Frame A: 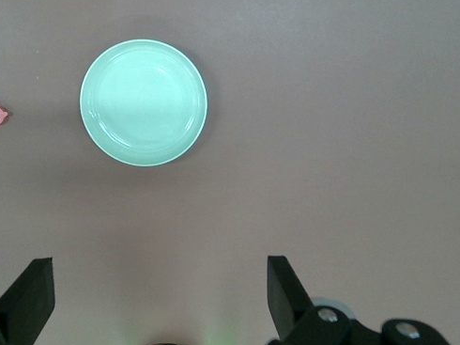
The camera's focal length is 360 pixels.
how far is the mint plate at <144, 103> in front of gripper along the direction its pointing 16.9 inches.
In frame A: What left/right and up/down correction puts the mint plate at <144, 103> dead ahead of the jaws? Left 2.0 inches, then up 2.1 inches.
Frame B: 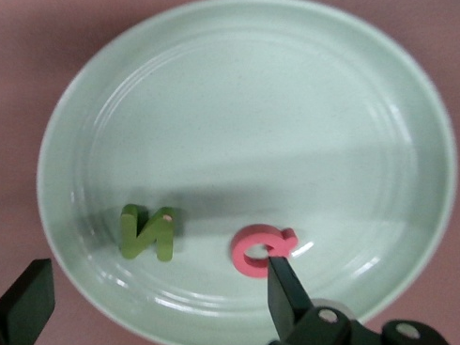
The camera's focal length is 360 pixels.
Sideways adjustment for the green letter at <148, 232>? Left 0.3 inches.
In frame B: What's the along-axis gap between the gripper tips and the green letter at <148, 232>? 1.3 inches.
